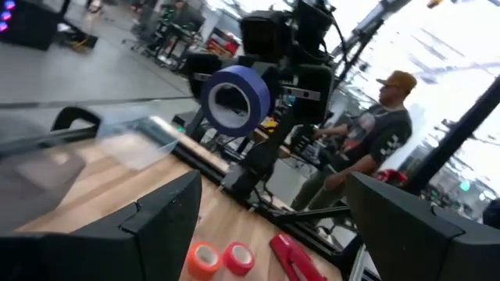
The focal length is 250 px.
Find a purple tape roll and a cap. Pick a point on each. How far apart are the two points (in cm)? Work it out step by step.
Purple tape roll: pixel (238, 77), depth ≈ 21.4 cm
Cap: pixel (401, 79), depth ≈ 188.7 cm
Difference across the image ≈ 121.5 cm
Depth difference = 188.7 - 21.4 = 167.3 cm
Total distance = √(difference across the image² + depth difference²) = √(121.5² + 167.3²) = 206.8 cm
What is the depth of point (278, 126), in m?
0.686
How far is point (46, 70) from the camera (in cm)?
282.7
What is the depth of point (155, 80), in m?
4.585
